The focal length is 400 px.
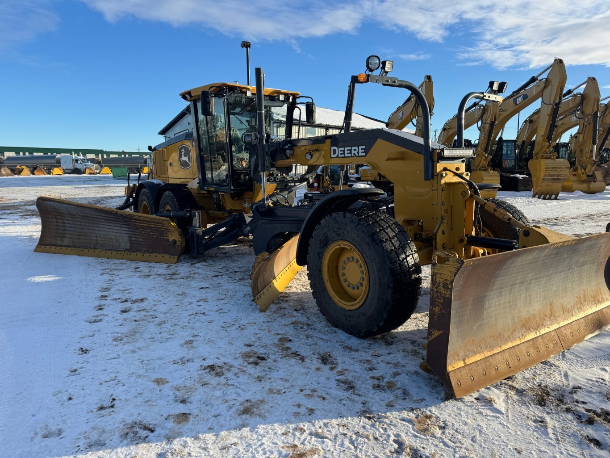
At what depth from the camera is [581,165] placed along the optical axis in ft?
56.7

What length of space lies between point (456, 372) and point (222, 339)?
1.90 meters

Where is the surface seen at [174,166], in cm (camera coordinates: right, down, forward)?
(-267, -128, 832)

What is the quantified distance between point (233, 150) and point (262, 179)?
5.58 ft

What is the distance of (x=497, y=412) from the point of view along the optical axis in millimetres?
2457

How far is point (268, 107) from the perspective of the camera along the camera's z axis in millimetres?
6801

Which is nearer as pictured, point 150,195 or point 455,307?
point 455,307

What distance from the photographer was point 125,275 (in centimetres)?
551

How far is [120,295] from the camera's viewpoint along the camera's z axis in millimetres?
4660

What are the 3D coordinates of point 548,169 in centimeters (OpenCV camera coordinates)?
(867, -212, 1444)

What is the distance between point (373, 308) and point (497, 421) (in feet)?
3.82

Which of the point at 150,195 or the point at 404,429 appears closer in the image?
the point at 404,429

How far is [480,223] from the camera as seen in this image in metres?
3.78

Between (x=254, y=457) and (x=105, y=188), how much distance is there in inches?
956

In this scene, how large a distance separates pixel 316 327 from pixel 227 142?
3.81 metres

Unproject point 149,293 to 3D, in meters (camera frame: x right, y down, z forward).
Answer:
(-1.82, 0.76, 4.73)

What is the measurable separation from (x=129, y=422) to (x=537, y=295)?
2995 mm

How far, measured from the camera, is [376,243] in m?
3.18

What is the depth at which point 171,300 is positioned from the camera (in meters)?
4.50

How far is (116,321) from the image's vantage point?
12.7 feet

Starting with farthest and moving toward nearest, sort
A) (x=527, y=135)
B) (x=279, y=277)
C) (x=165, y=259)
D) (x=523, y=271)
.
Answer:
(x=527, y=135), (x=165, y=259), (x=279, y=277), (x=523, y=271)

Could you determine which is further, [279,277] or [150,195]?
[150,195]

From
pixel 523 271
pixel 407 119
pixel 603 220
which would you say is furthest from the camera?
pixel 407 119
